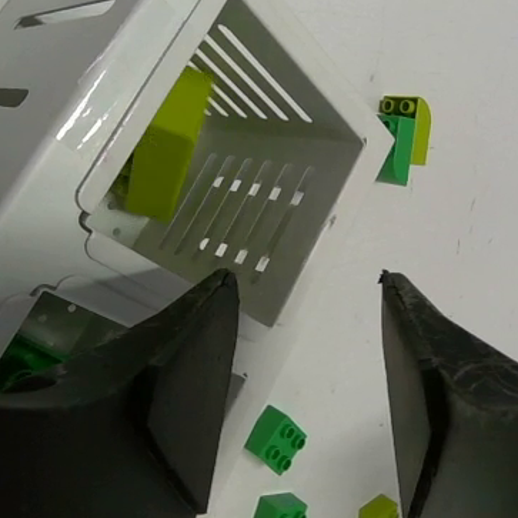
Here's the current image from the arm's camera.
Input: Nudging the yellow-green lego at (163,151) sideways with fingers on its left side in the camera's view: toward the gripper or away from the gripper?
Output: toward the gripper
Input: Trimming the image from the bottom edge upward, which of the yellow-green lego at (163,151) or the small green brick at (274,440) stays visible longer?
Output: the yellow-green lego
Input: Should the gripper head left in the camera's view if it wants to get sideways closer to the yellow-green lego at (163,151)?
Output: yes
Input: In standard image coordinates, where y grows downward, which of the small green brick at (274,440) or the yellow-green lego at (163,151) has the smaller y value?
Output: the yellow-green lego
